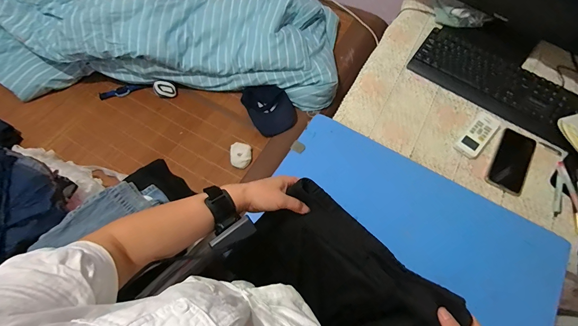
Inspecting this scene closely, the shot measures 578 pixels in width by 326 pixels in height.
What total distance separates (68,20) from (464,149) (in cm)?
133.2

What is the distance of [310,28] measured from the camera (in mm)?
1242

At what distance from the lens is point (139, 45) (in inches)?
41.32

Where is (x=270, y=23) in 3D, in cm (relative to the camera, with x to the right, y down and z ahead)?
(-6.9, -51.4, 110.0)

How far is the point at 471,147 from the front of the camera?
71.1 cm

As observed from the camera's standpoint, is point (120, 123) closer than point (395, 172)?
No

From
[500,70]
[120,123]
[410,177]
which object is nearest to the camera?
[410,177]

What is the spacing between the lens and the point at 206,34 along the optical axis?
1157mm

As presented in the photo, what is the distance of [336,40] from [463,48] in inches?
23.70

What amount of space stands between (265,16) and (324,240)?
0.94 meters

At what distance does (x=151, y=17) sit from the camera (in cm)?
106.9

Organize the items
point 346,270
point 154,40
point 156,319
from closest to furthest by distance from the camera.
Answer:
point 156,319, point 346,270, point 154,40

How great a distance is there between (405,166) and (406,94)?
210mm

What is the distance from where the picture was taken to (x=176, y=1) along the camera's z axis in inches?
45.40

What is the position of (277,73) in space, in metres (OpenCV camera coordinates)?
(-0.043, -0.335, 1.119)

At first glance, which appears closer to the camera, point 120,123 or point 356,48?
point 120,123

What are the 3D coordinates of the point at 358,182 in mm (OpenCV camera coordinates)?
(170, 47, 731)

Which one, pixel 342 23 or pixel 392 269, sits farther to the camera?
pixel 342 23

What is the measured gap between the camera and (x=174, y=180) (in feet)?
2.44

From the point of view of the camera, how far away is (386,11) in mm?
1270

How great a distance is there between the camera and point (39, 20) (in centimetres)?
111.7

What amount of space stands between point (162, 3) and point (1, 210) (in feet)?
2.77

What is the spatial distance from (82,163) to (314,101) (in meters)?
0.88
